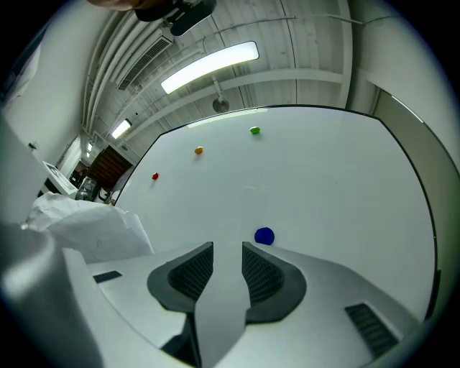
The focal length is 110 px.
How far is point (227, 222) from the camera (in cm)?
18.3
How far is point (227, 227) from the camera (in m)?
0.178
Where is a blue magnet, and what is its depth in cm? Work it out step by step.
Pixel: (264, 236)
Edges: (254, 236), (274, 236)
Span in pixels = 274 - 254 = 20 px
Real span ≈ 2.9 cm
Depth = focal length · real span / span in pixels = 110 · 2.9 / 20 = 15.9 cm
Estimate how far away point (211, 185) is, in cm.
24.0
